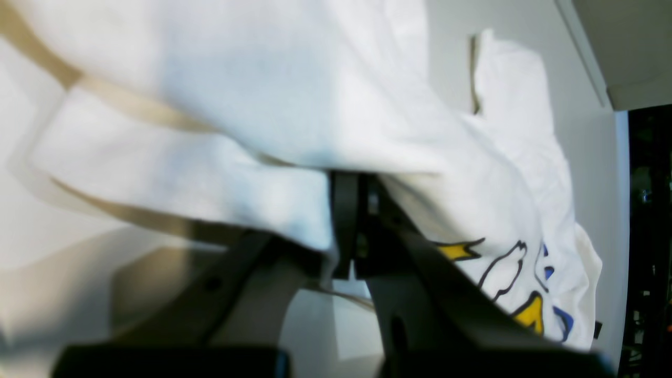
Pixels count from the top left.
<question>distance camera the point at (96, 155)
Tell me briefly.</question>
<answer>Estimated at 3.3 inches.</answer>
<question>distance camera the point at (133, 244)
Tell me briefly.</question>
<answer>Estimated at 3.7 inches.</answer>
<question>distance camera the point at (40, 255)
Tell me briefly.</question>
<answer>Estimated at 3.2 inches.</answer>
